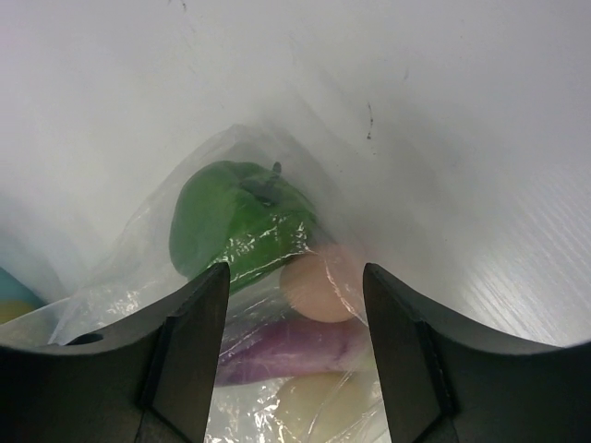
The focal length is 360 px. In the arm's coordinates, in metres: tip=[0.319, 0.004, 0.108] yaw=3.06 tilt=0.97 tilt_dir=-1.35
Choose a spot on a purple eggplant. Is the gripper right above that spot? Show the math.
Purple eggplant: at (294, 346)
Spot straight below the gripper: (355, 259)
Gap right in the image ≈ -0.030 m
Gap up in the image ≈ -0.052 m
Image right, in the arm's axes = (cos(yaw), sin(yaw)) = (cos(3.06), sin(3.06)) = (-0.997, 0.082)
Image up, in the arm's axes = (-sin(yaw), cos(yaw)) = (-0.082, -0.997)
Move = gap right · image right + gap up · image up = -0.030 · (-0.997, 0.082) + (-0.052) · (-0.082, -0.997) = (0.034, 0.049) m
Target = tip + move = (0.319, 0.004) + (0.034, 0.049) = (0.353, 0.053) m
Distance to move = √(0.034² + 0.049²) = 0.060 m
Lined up (within 0.02 m)? 0.060 ≥ 0.02, so no
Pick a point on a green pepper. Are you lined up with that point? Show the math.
Green pepper: at (241, 216)
Spot straight below the gripper: (355, 259)
Gap right in the image ≈ -0.041 m
Gap up in the image ≈ 0.026 m
Image right, in the arm's axes = (cos(yaw), sin(yaw)) = (cos(3.06), sin(3.06)) = (-0.997, 0.082)
Image up, in the arm's axes = (-sin(yaw), cos(yaw)) = (-0.082, -0.997)
Move = gap right · image right + gap up · image up = -0.041 · (-0.997, 0.082) + 0.026 · (-0.082, -0.997) = (0.039, -0.029) m
Target = tip + move = (0.319, 0.004) + (0.039, -0.029) = (0.358, -0.025) m
Distance to move = √(0.039² + (-0.029)²) = 0.049 m
Lined up (within 0.02 m)? 0.049 ≥ 0.02, so no
